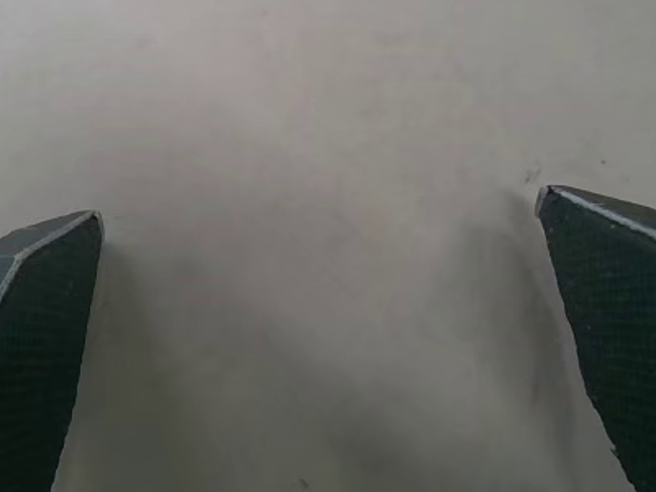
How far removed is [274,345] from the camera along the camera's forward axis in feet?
0.33

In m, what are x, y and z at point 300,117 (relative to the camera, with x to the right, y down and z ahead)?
(-0.005, -0.024, 0.117)

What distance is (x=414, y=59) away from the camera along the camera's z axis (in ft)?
0.41

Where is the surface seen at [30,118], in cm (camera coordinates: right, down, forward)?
(-5.5, -2.4, 11.4)

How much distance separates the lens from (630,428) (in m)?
0.08

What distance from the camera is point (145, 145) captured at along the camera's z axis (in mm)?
113

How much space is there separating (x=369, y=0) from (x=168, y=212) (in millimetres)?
60

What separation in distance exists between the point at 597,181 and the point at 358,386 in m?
0.06

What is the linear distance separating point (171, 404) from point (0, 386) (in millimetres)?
33

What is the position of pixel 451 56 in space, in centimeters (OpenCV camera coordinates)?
(2.4, -3.6, 12.4)

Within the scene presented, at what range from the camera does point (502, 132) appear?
0.391ft

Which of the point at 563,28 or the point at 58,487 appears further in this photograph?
the point at 563,28

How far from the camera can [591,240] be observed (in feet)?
0.29

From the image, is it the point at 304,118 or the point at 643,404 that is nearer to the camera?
the point at 643,404

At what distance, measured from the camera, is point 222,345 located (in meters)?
0.10

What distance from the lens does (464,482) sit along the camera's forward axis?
0.310ft

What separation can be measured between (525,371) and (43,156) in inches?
3.47

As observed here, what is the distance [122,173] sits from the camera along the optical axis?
0.363 feet

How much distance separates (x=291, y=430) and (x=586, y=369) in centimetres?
4.1
